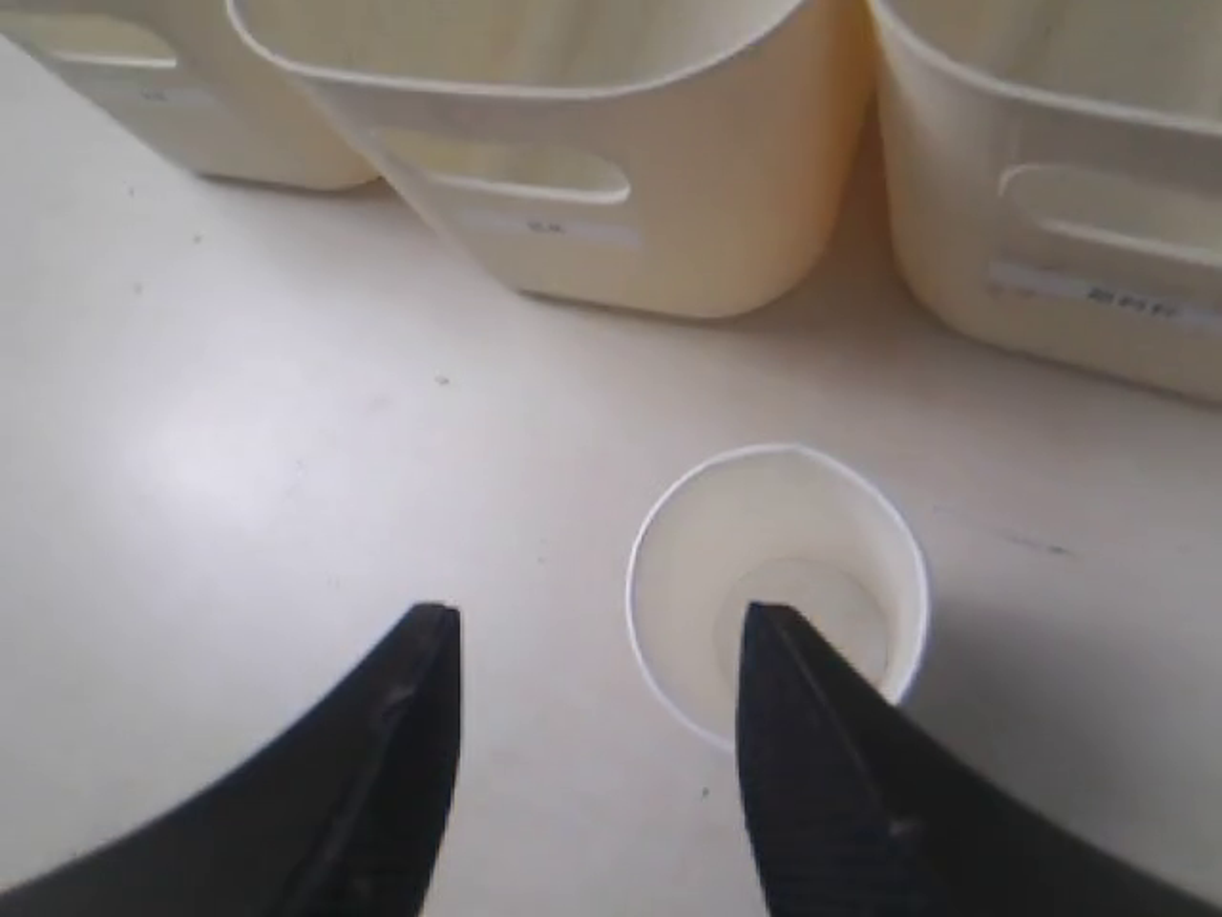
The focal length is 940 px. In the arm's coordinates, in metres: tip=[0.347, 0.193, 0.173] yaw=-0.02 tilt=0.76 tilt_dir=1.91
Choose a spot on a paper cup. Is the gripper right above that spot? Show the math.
Paper cup: at (770, 524)
Going straight down, the gripper lands at: (785, 725)
Offset right in the picture ≈ 0.001 m
Offset up in the picture ≈ 0.058 m
Picture right, in the arm's axes = (cos(yaw), sin(yaw)) = (cos(-0.02), sin(-0.02)) = (1.000, -0.020)
Picture up, in the arm's axes = (-sin(yaw), cos(yaw)) = (0.020, 1.000)
Move = offset right × picture right + offset up × picture up = 0.001 × (1.000, -0.020) + 0.058 × (0.020, 1.000) = (0.002, 0.058) m
Goal = tip + move = (0.347, 0.193) + (0.002, 0.058) = (0.349, 0.251) m
Distance to move = √(0.002² + 0.058²) = 0.058 m
Lined up (within 0.02 m)? 0.058 ≥ 0.02, so no
